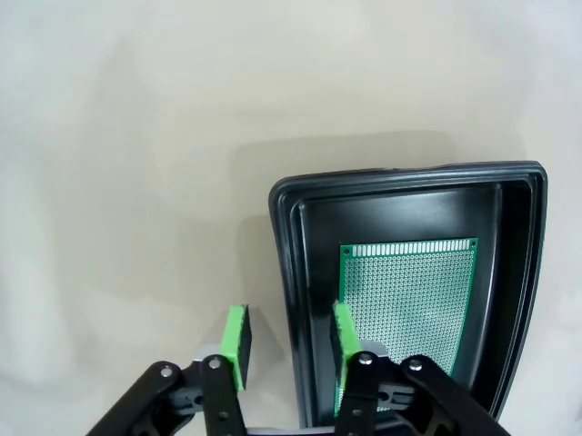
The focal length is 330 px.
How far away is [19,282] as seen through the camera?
15.8cm

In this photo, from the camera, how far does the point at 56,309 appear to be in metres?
0.163

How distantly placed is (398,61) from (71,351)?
0.260m

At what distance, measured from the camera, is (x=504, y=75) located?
0.470ft

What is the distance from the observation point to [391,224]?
0.160 meters

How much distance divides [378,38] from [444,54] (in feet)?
0.119

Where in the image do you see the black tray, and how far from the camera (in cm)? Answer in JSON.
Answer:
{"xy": [288, 273], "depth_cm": 13.0}

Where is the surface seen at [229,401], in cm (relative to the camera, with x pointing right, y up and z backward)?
(-1.7, -4.9, -7.9)

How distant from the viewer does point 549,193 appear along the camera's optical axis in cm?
16.1

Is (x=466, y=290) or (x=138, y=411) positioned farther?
(x=466, y=290)

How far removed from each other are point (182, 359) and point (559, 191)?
259 millimetres

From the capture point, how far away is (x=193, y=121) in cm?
14.4

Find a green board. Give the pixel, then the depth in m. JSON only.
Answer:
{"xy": [409, 309], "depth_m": 0.172}

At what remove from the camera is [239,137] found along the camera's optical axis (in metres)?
0.147

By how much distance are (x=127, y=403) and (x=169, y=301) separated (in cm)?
9.4

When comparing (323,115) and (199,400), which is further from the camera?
(323,115)

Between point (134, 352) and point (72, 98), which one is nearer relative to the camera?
point (72, 98)

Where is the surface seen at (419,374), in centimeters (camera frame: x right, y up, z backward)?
(4.0, -4.7, -8.9)

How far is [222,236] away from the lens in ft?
0.518
